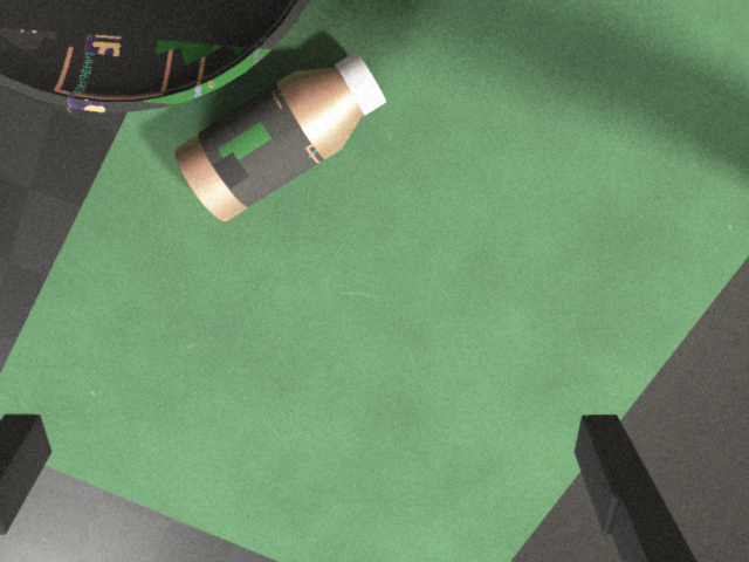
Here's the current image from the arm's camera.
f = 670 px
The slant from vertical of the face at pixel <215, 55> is 38°.
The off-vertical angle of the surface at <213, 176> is 84°.
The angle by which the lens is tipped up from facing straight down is 20°.
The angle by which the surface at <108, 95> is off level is 64°.
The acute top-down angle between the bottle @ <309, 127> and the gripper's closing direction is 31°.
